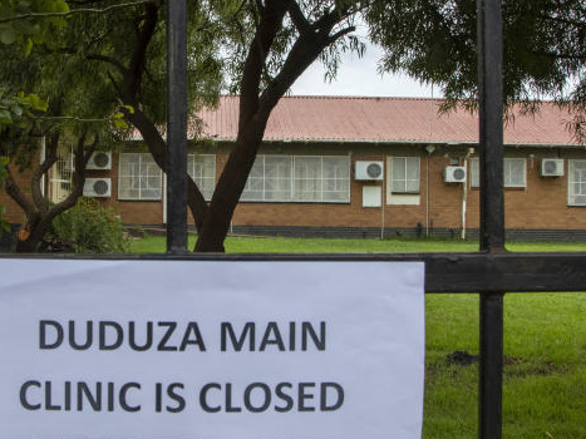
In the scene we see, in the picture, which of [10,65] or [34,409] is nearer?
[34,409]

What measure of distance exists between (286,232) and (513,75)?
21.0 m

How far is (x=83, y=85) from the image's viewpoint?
8661mm

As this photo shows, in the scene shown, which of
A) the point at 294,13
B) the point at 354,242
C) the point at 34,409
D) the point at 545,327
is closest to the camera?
the point at 34,409

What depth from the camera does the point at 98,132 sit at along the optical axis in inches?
482

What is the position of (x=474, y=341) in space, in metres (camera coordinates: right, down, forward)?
(2.04, 1.40, 9.30)

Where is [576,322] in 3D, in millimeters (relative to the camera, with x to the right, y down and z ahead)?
(3604, 1343, 10741)

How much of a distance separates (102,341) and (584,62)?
7381 mm

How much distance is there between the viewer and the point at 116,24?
7.23 metres

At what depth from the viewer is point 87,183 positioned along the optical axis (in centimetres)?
2624

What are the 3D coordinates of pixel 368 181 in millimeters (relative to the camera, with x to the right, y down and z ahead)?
(2585, -1350, 28440)

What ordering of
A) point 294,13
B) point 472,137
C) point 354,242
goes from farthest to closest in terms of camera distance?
point 472,137 > point 354,242 > point 294,13

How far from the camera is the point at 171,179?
3.75 ft

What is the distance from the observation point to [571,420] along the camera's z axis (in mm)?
5851

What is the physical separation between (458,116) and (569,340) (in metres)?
22.4

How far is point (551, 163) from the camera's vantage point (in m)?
29.3

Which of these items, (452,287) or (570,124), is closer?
(452,287)

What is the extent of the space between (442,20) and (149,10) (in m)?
2.50

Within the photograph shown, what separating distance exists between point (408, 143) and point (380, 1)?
2381cm

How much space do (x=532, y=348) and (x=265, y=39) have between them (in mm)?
4567

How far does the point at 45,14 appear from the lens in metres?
2.21

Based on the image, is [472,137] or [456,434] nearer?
[456,434]

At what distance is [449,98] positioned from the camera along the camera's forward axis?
25.8ft
